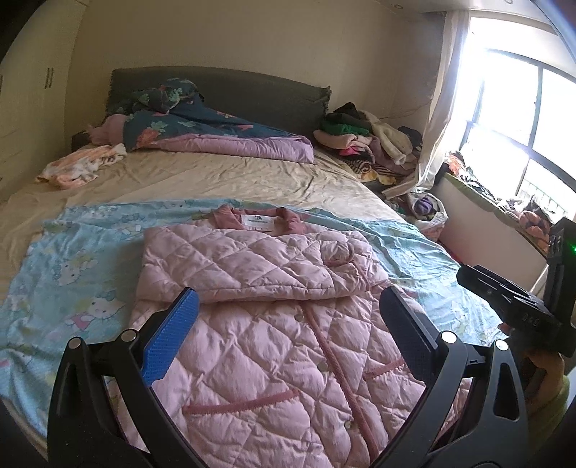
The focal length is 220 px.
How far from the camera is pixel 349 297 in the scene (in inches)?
16.04

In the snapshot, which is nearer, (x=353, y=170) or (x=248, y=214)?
(x=248, y=214)

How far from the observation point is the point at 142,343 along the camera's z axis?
0.199 ft

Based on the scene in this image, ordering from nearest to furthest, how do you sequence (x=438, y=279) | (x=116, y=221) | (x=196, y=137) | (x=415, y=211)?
(x=116, y=221) → (x=438, y=279) → (x=196, y=137) → (x=415, y=211)

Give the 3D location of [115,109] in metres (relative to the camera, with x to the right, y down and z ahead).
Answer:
(-1.262, -0.872, 1.070)

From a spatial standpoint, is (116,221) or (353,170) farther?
(353,170)

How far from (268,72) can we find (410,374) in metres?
2.337

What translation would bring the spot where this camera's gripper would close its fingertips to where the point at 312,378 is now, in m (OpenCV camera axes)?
(0.032, 0.164, 0.115)

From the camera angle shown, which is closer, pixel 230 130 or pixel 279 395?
pixel 279 395

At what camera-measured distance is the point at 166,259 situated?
1.123 feet

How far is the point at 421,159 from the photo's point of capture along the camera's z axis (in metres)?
1.612

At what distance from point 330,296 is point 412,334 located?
1.048 feet

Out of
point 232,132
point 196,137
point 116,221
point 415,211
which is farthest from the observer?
point 415,211

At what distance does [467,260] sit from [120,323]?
2127 mm

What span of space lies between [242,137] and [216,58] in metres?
1.155

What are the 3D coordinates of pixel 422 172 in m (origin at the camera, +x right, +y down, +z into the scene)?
(1.157, -0.484, 1.614)

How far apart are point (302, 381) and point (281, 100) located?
6.816ft

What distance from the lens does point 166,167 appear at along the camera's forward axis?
85.8 centimetres

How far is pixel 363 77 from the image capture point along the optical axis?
6.545 ft

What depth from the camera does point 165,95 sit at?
3.462 ft

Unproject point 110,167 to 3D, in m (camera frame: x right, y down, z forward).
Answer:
(-0.836, -0.292, 0.765)

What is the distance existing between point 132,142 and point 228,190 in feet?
2.581

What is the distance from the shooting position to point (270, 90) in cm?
173.3

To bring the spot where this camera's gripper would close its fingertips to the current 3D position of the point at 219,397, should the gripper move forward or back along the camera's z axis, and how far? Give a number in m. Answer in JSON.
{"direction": "forward", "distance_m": 0.066}

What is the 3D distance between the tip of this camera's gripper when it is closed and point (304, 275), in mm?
260

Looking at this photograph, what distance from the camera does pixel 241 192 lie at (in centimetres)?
79.4

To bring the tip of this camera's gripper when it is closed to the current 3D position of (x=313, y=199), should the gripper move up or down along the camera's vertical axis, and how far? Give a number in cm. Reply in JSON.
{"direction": "up", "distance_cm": 15.1}
